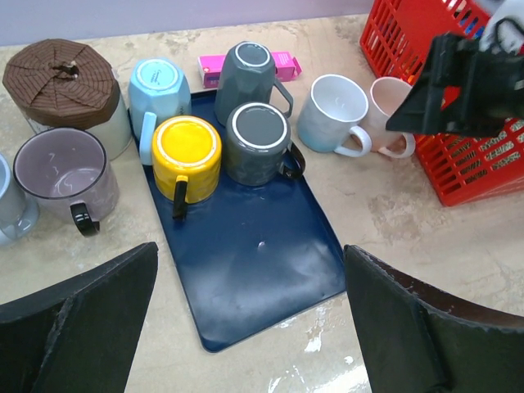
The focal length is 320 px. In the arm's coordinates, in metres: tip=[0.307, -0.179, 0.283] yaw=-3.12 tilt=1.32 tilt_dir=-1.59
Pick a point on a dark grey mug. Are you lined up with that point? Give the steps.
Dark grey mug: pixel (257, 143)
Spot straight below the gripper: (219, 320)
Gap right in the image ≈ 0.029 m
Gap up in the image ≈ 0.195 m
Image right, in the arm's axes = (cos(yaw), sin(yaw)) = (cos(-3.12), sin(-3.12)) = (-1.000, -0.022)
Image up, in the arm's axes = (-sin(yaw), cos(yaw)) = (0.022, -1.000)
Move = gap right × image right + gap up × image up = 0.029 × (-1.000, -0.022) + 0.195 × (0.022, -1.000) = (-0.025, -0.196) m
Goal = tip + move = (0.307, -0.179) + (-0.025, -0.196) = (0.282, -0.375) m
Length of the move = √((-0.025)² + (-0.196)²) = 0.198 m
Lined up (within 0.02 m)? 0.198 ≥ 0.02, so no
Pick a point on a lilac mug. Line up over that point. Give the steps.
Lilac mug: pixel (62, 165)
Spot straight below the gripper: (219, 320)
Gap right in the image ≈ -0.202 m
Gap up in the image ≈ 0.166 m
Image right, in the arm's axes = (cos(yaw), sin(yaw)) = (cos(-3.12), sin(-3.12)) = (-1.000, -0.022)
Image up, in the arm's axes = (-sin(yaw), cos(yaw)) = (0.022, -1.000)
Move = gap right × image right + gap up × image up = -0.202 × (-1.000, -0.022) + 0.166 × (0.022, -1.000) = (0.206, -0.162) m
Goal = tip + move = (0.307, -0.179) + (0.206, -0.162) = (0.513, -0.341) m
Length of the move = √(0.206² + (-0.162)²) = 0.262 m
Already lined up (within 0.02 m)? 0.262 ≥ 0.02, so no
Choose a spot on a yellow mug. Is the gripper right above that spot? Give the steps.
Yellow mug: pixel (186, 146)
Spot straight below the gripper: (219, 320)
Gap right in the image ≈ -0.055 m
Gap up in the image ≈ 0.180 m
Image right, in the arm's axes = (cos(yaw), sin(yaw)) = (cos(-3.12), sin(-3.12)) = (-1.000, -0.022)
Image up, in the arm's axes = (-sin(yaw), cos(yaw)) = (0.022, -1.000)
Move = gap right × image right + gap up × image up = -0.055 × (-1.000, -0.022) + 0.180 × (0.022, -1.000) = (0.059, -0.179) m
Goal = tip + move = (0.307, -0.179) + (0.059, -0.179) = (0.366, -0.358) m
Length of the move = √(0.059² + (-0.179)²) = 0.188 m
Lined up (within 0.02 m)? 0.188 ≥ 0.02, so no
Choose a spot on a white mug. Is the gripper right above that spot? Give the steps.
White mug: pixel (336, 106)
Spot straight below the gripper: (219, 320)
Gap right in the image ≈ 0.162 m
Gap up in the image ≈ 0.319 m
Image right, in the arm's axes = (cos(yaw), sin(yaw)) = (cos(-3.12), sin(-3.12)) = (-1.000, -0.022)
Image up, in the arm's axes = (-sin(yaw), cos(yaw)) = (0.022, -1.000)
Move = gap right × image right + gap up × image up = 0.162 × (-1.000, -0.022) + 0.319 × (0.022, -1.000) = (-0.155, -0.323) m
Goal = tip + move = (0.307, -0.179) + (-0.155, -0.323) = (0.152, -0.502) m
Length of the move = √((-0.155)² + (-0.323)²) = 0.358 m
Lined up (within 0.02 m)? 0.358 ≥ 0.02, so no
